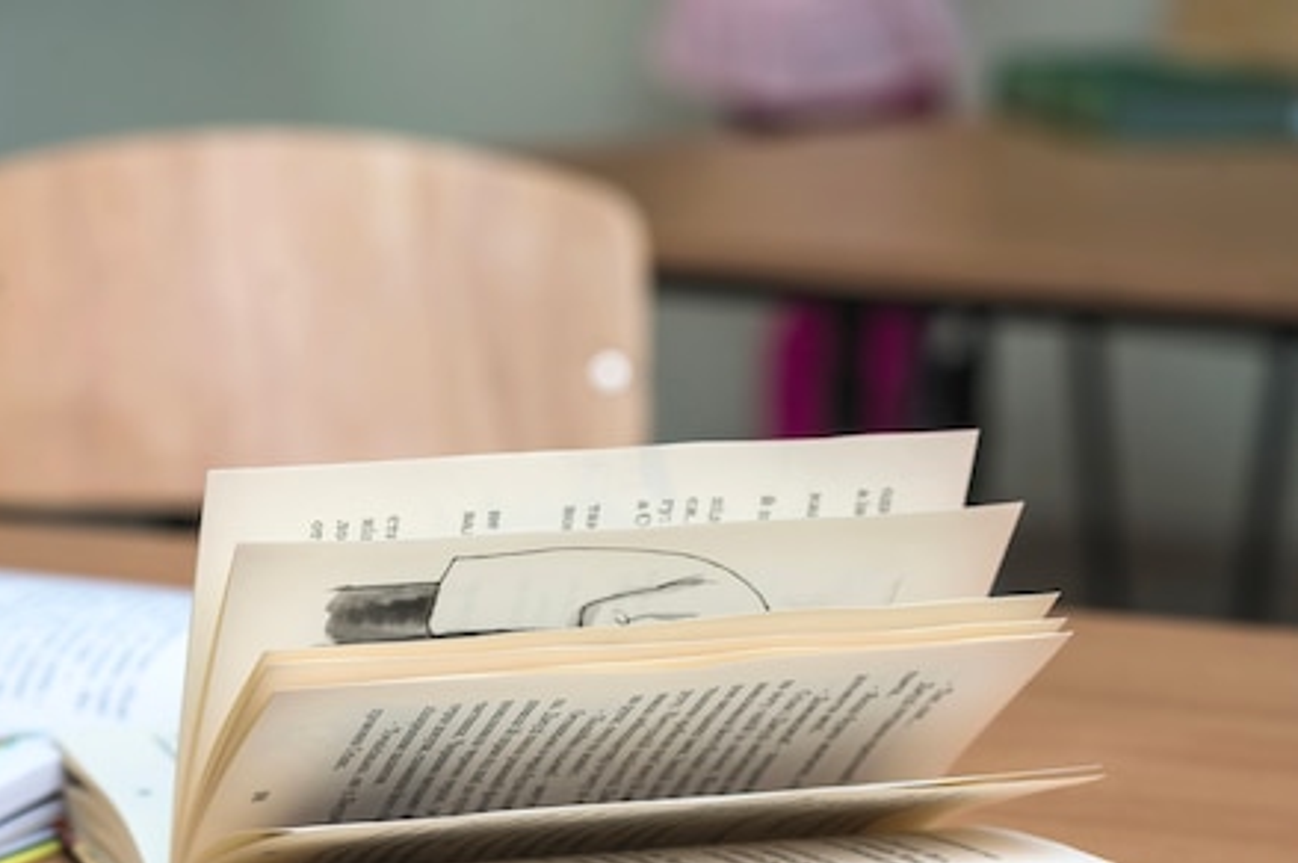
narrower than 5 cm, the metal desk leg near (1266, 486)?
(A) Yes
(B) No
A
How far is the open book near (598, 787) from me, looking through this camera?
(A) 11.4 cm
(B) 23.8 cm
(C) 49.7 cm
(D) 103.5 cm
D
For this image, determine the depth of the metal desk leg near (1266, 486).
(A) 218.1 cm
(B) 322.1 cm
B
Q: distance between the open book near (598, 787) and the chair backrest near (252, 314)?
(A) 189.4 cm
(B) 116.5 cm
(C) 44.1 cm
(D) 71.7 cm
D
